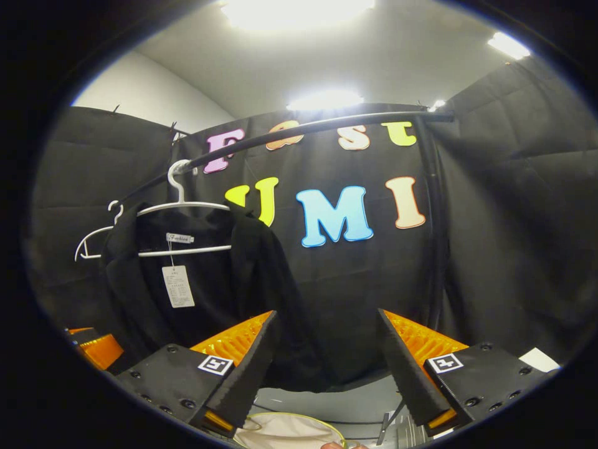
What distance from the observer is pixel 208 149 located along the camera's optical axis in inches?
46.22

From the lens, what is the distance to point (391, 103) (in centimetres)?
99.6

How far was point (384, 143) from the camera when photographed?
980 millimetres

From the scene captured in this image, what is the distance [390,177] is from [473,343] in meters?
1.11

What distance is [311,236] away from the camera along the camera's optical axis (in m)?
0.97

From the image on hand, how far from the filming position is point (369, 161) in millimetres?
984

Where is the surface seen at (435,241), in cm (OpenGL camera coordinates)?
(73.4, -10.3, -88.7)

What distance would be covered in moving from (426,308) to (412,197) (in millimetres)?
767

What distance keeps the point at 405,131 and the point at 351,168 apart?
0.48 m

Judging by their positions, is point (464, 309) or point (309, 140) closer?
point (464, 309)

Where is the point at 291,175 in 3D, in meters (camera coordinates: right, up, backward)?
(-0.046, 0.295, -1.031)

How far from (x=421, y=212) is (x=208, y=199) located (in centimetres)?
125.3

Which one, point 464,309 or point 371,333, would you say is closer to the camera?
point 464,309

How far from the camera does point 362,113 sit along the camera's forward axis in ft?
3.33

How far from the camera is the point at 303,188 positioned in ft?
3.33

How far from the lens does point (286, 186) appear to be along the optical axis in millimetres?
1030

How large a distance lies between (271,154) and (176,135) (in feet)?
2.99

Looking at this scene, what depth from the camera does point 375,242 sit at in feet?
3.04

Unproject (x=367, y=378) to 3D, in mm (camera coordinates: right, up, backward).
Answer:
(404, -1163, -878)

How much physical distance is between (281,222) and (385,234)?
0.53m
